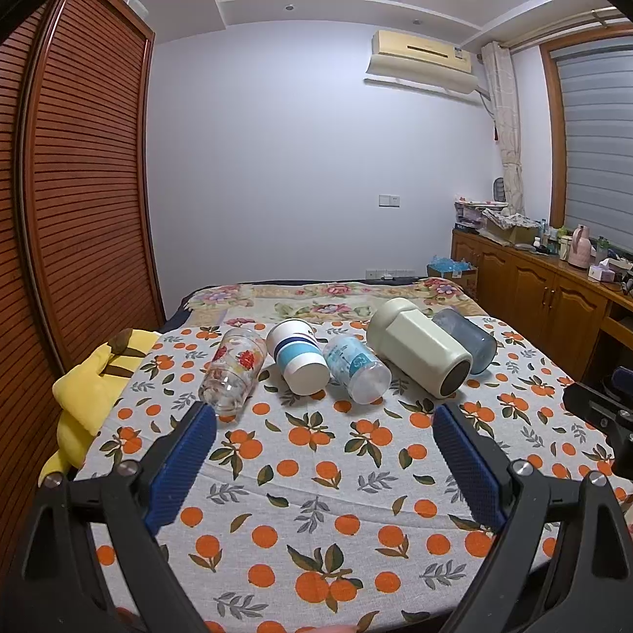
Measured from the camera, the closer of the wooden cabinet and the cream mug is the cream mug.
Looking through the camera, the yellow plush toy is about 419 mm away.
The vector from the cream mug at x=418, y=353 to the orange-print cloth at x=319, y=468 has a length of 176 mm.
